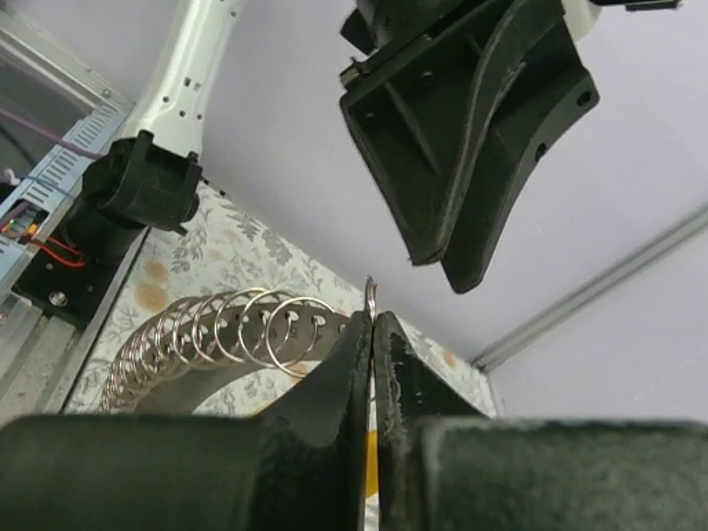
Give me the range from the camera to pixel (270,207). about 0.90 meters
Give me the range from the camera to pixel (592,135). about 0.83 meters
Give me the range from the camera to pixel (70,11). about 0.70 meters
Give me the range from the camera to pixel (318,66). about 0.75 meters
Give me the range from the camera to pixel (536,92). about 0.24 meters
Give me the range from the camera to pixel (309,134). about 0.82 meters
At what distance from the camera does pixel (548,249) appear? about 0.97 meters
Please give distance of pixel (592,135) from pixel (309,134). about 0.44 meters
